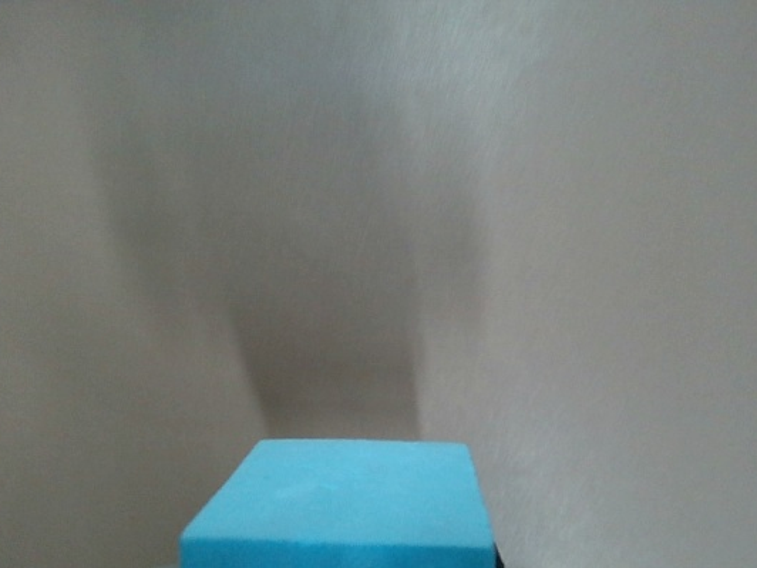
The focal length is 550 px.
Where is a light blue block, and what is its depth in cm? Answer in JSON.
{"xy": [339, 561], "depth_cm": 10.5}
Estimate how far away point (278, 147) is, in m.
0.21
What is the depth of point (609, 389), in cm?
22.4
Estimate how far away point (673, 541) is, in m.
0.23
